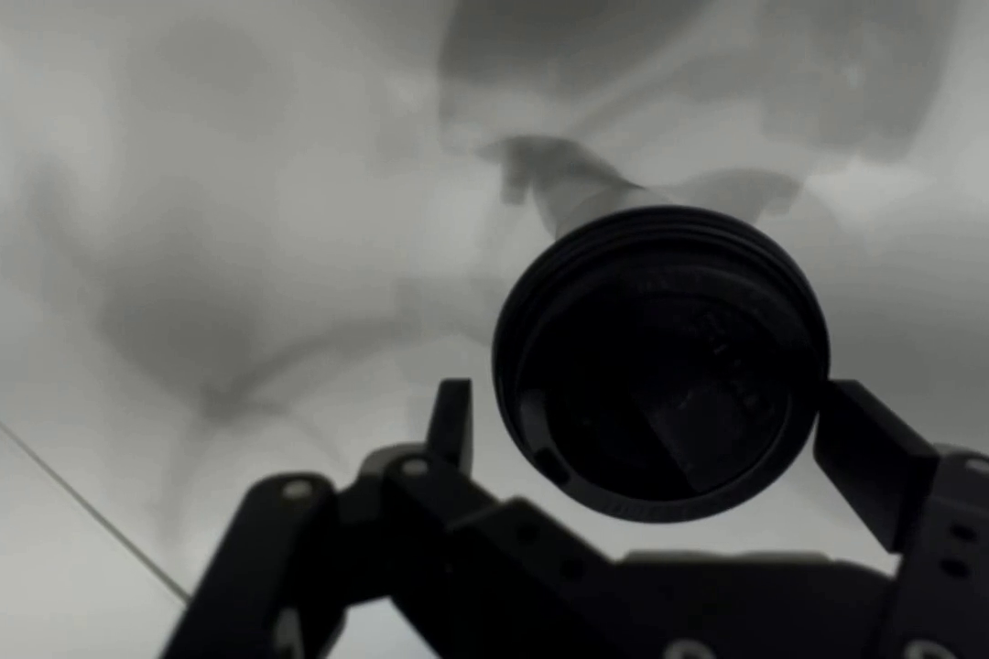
Looking at the lid, how wide is it? No need to be exact. Use a full sentence.
Answer:
The real width of the lid is roughly 78 mm.
What's the distance from my viewpoint to the lid? No need to be exact. Use a full sentence.
Answer:
From where the picture was taken, the lid is about 152 mm away.
